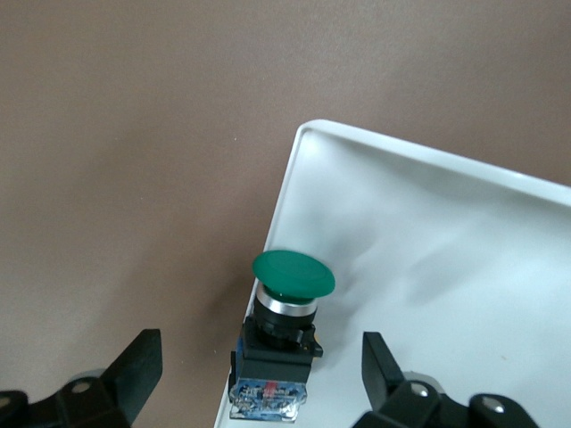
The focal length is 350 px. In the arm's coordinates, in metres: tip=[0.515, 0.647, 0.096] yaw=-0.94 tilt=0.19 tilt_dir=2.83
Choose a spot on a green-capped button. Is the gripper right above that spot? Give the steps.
Green-capped button: pixel (292, 274)
Where the gripper would land: (274, 315)
Gap right in the image ≈ 0.008 m
Gap up in the image ≈ 0.020 m
Image right, in the arm's axes = (cos(yaw), sin(yaw)) = (cos(-0.94), sin(-0.94)) = (0.590, -0.808)
Image up, in the arm's axes = (-sin(yaw), cos(yaw)) = (0.808, 0.590)
Move = gap right × image right + gap up × image up = 0.008 × (0.590, -0.808) + 0.020 × (0.808, 0.590) = (0.021, 0.005) m
Target = tip + move = (0.515, 0.647) + (0.021, 0.005) = (0.536, 0.652) m
Length of the move = √(0.021² + 0.005²) = 0.022 m
Lined up (within 0.02 m)? 0.022 ≥ 0.02, so no
